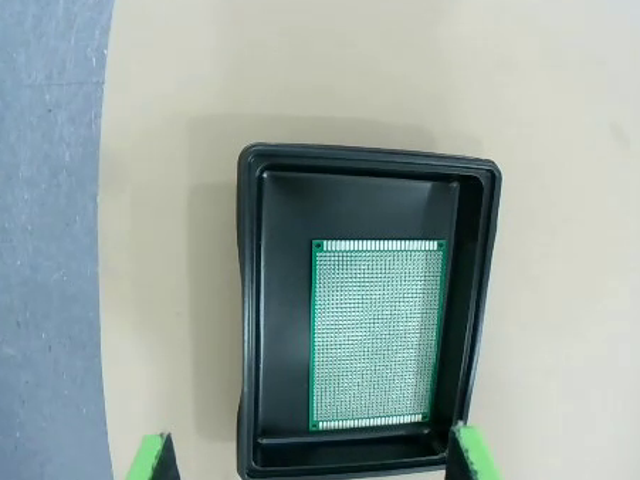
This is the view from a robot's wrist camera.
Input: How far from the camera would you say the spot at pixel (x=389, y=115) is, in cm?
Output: 28.1 centimetres
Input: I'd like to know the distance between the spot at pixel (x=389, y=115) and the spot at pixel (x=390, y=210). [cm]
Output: 5.4 centimetres
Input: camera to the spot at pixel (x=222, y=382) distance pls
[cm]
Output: 28.7 centimetres
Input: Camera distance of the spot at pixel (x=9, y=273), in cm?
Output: 107.2 centimetres
